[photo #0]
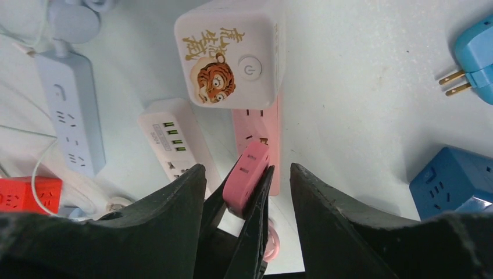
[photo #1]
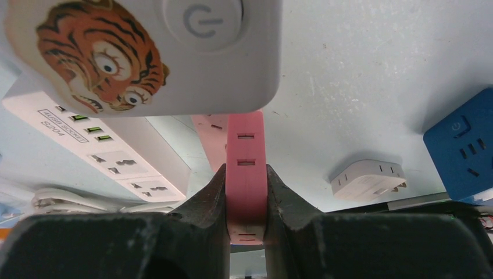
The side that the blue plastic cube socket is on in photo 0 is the right.
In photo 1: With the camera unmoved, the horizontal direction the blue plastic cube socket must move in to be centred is left.
